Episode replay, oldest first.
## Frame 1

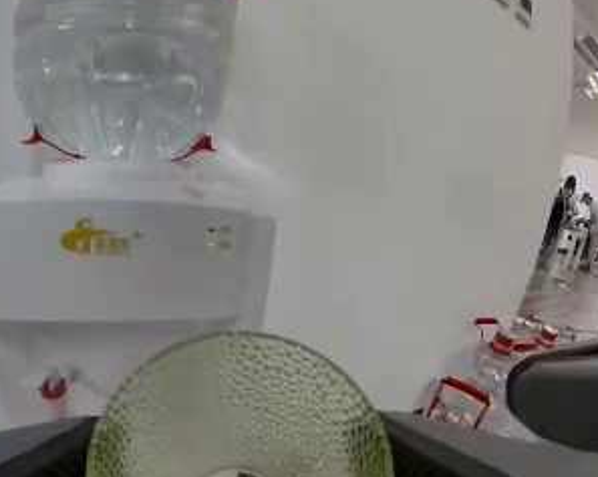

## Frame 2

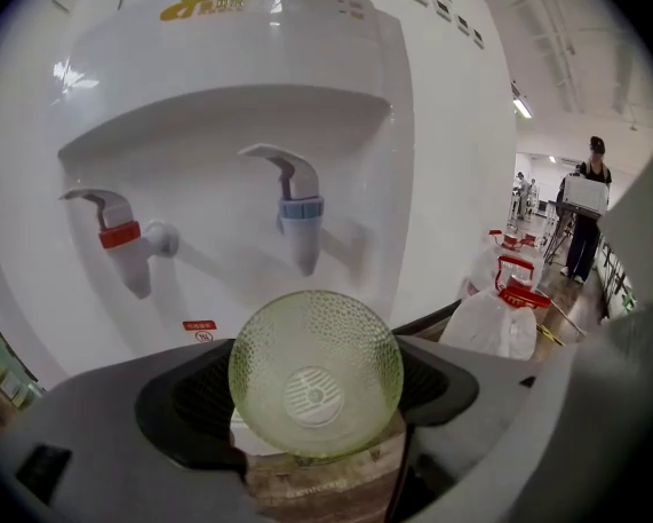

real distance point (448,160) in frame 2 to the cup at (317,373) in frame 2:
692 mm
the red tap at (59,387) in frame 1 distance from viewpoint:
200 mm
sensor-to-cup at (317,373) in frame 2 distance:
96 mm
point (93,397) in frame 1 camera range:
258 mm
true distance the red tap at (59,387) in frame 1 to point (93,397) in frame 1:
71 mm
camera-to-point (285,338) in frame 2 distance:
97 mm
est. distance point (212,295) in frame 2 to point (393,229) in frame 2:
169 mm
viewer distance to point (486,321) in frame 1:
968 mm
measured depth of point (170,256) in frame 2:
108 mm
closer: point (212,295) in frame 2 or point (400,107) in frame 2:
Point (400,107) in frame 2
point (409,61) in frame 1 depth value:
615 mm
